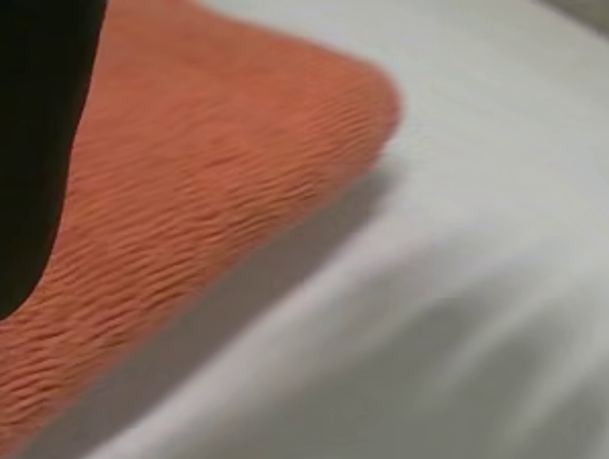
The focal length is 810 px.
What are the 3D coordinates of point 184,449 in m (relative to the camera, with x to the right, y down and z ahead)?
(-0.026, 0.049, 0.184)

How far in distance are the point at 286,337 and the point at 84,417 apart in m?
0.058

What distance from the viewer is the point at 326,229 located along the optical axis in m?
0.271

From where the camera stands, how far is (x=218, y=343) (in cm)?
21.5

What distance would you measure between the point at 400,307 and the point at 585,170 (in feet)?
0.567

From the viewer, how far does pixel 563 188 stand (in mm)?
347

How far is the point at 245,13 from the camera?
41.3 cm

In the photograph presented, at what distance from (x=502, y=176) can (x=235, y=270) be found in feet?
0.483

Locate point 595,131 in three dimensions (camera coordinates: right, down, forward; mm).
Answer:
(158, -54, 422)

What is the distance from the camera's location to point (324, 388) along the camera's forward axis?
21.0 cm

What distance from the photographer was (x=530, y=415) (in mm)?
220

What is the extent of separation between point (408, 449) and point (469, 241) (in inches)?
4.26

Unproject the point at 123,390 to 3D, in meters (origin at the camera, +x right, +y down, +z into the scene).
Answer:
(-0.042, 0.038, 0.195)

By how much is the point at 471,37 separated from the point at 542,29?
110 mm

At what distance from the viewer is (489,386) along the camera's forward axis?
22.6 centimetres

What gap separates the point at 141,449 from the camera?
0.596ft

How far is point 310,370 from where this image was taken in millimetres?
215
